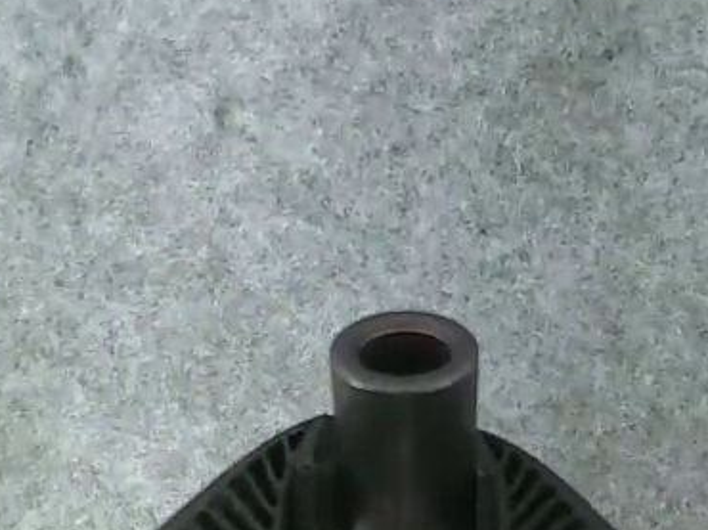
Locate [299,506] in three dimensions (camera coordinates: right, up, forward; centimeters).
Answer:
(-0.7, -3.2, 11.6)

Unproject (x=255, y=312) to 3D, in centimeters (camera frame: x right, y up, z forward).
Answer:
(-2.8, -1.4, 24.9)

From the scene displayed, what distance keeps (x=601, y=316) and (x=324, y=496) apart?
0.13 meters

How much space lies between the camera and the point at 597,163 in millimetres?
226

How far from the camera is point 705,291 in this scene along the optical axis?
0.22 metres

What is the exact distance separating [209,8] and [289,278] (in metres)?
0.08

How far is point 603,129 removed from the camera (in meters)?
0.23

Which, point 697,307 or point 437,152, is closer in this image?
point 697,307

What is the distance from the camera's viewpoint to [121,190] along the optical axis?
0.26m

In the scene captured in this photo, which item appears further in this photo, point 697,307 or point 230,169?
point 230,169

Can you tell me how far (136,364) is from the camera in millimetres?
257

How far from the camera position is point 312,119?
0.25 m

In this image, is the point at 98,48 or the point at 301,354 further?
the point at 98,48

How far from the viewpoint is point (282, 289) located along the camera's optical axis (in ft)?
0.81

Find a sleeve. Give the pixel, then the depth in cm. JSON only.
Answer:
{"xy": [402, 404], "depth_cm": 10.9}

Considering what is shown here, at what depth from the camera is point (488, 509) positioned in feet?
0.38

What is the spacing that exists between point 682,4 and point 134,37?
0.15 m

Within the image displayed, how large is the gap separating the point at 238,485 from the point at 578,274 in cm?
13.7
